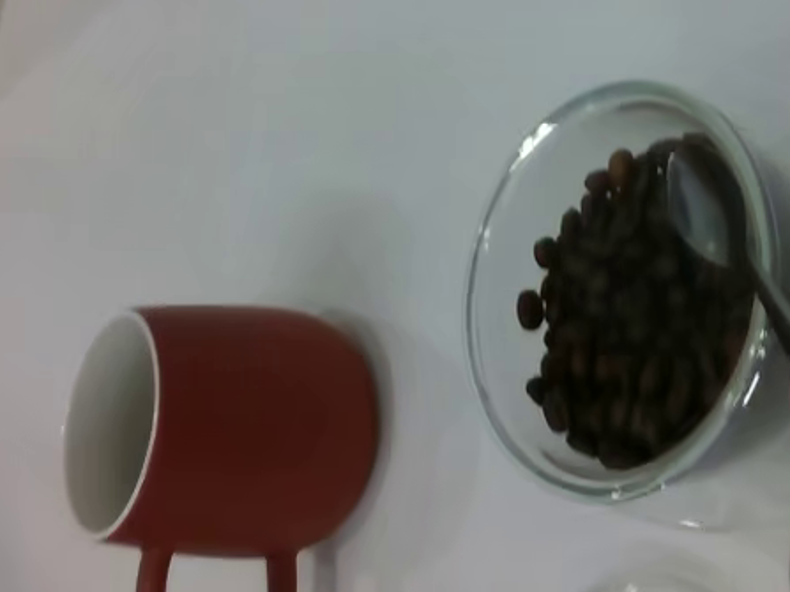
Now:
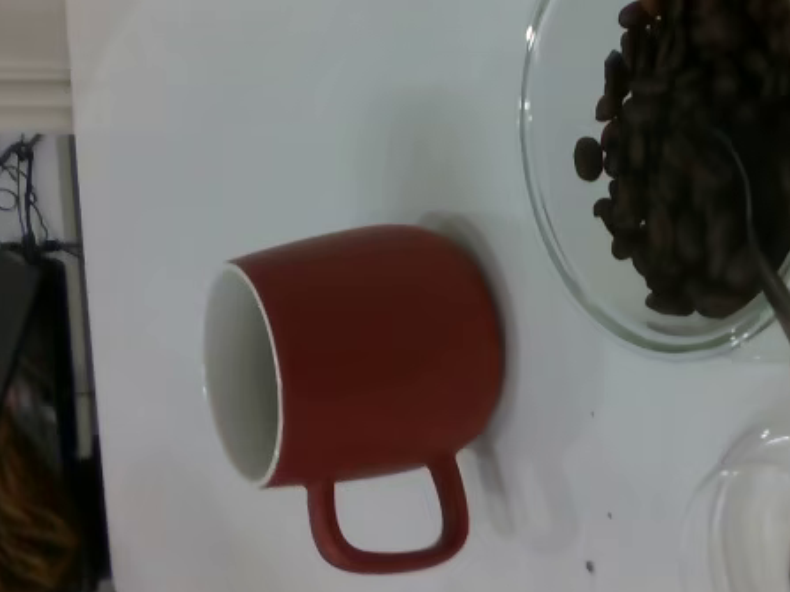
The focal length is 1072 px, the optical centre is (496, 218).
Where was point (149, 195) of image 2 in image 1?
[33, 220]
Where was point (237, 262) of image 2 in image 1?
[140, 311]
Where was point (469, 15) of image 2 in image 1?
[423, 136]
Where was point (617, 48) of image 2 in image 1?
[576, 206]
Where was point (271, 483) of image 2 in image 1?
[110, 538]
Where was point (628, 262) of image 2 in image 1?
[536, 401]
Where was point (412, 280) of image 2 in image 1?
[306, 369]
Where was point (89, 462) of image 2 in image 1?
out of view
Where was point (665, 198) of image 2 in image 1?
[591, 351]
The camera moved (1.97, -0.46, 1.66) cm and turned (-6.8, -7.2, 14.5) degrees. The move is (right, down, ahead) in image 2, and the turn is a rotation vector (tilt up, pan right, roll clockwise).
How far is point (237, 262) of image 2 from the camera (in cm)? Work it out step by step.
In image 1: (140, 311)
Lens distortion: small
Without the rotation = (140, 311) rotated by (6.8, 7.2, -14.5) degrees = (302, 250)
Shift in x = 302 - 237 = 65 px
Pixels from centre = 302 - 496 = -194 px
Depth = (focal length * move right - pixels from centre * move ahead) / shift = (1072 * 1.97 - (-194) * 1.66) / 65 = (2111.84 - (-322.04)) / 65 = 2433.88 / 65 = 37.4 cm
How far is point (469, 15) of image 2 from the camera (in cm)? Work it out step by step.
In image 1: (423, 136)
Lens distortion: small
Without the rotation = (423, 136) rotated by (6.8, 7.2, -14.5) degrees = (522, 12)
Shift in x = 522 - 469 = 53 px
Pixels from centre = 522 - 496 = 26 px
Depth = (focal length * move right - pixels from centre * move ahead) / shift = (1072 * 1.97 - 26 * 1.66) / 53 = (2111.84 - 43.16) / 53 = 2068.68 / 53 = 39.0 cm
